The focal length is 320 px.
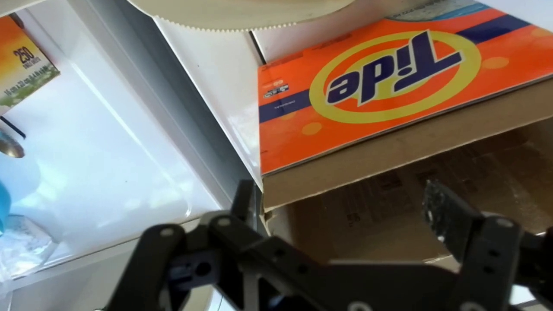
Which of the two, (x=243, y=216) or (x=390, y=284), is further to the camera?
(x=243, y=216)

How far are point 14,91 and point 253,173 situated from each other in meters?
0.281

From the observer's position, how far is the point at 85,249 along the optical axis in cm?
53.8

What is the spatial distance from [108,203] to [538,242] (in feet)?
1.676

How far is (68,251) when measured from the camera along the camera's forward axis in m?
0.536

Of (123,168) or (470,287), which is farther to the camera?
(123,168)

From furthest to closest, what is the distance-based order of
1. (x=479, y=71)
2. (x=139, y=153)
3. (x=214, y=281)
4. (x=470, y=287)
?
(x=139, y=153) → (x=479, y=71) → (x=214, y=281) → (x=470, y=287)

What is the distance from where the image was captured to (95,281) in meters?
0.523

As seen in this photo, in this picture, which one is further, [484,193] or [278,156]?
[484,193]

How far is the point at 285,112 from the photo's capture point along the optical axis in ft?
0.897

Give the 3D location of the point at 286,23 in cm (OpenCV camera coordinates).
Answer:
(0.7, -12.0, 28.6)

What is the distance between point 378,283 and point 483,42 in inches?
9.22

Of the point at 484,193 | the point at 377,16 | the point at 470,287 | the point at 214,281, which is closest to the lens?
the point at 470,287

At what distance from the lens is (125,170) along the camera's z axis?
1.458 feet

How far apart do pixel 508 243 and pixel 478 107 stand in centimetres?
12.4

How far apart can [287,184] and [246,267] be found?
0.372 ft

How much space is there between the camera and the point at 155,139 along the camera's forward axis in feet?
1.368

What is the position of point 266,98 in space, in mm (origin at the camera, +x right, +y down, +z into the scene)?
(-12, -56, 304)

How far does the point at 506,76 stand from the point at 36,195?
0.570m

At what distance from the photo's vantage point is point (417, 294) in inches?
3.29

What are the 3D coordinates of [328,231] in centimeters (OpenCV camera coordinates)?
(4.6, 6.9, 29.2)

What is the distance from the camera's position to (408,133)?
0.654ft

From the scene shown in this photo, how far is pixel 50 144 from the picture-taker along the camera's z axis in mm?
408
